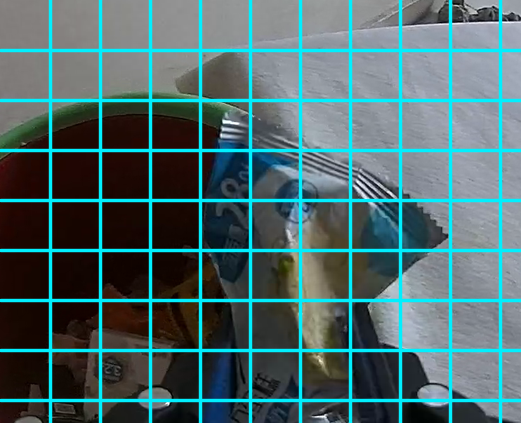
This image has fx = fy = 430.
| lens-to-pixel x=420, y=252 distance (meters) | 0.12 |
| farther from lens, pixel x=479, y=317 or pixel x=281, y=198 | pixel x=479, y=317 |
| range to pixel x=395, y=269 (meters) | 0.12 |
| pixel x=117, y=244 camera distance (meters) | 0.32 |
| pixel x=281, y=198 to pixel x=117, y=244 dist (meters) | 0.24 |
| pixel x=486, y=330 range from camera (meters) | 0.20 |
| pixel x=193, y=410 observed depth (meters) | 0.08 |
